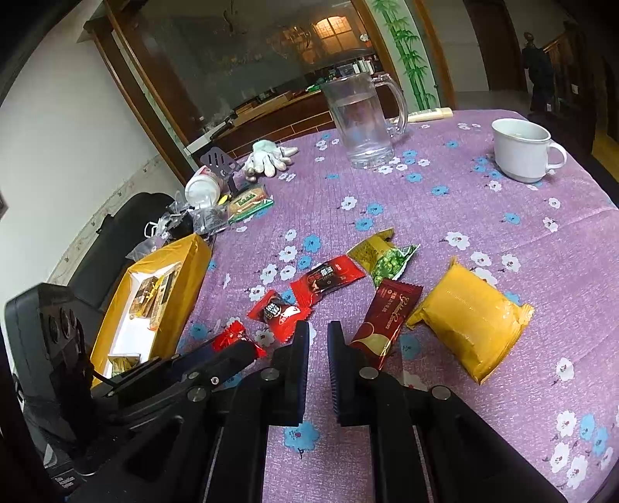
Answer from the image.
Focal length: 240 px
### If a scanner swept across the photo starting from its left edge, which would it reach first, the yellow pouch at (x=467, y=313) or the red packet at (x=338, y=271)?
the red packet

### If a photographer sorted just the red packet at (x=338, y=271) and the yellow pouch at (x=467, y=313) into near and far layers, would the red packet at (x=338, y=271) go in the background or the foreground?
the background

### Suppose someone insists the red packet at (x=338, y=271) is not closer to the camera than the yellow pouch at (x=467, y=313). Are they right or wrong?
right

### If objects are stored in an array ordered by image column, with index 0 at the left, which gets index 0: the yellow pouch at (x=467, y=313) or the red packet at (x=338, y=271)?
the red packet

